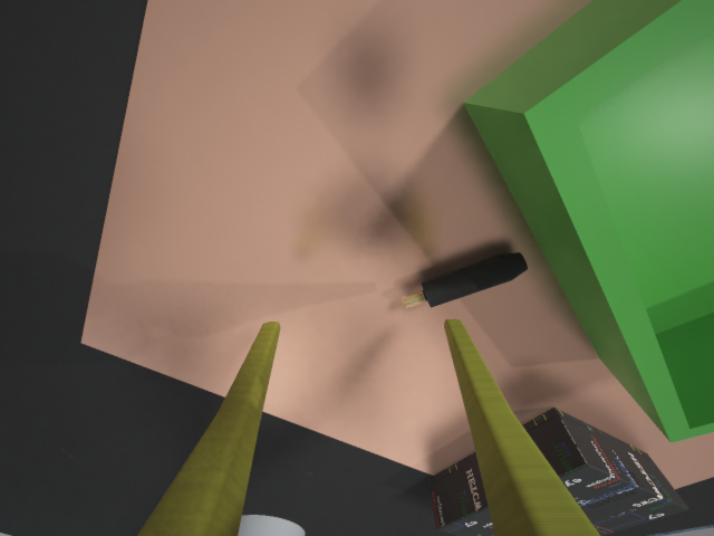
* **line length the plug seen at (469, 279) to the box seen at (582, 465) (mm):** 131
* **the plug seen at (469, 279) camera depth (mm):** 120
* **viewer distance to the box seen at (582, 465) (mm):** 155
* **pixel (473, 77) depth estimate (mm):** 91
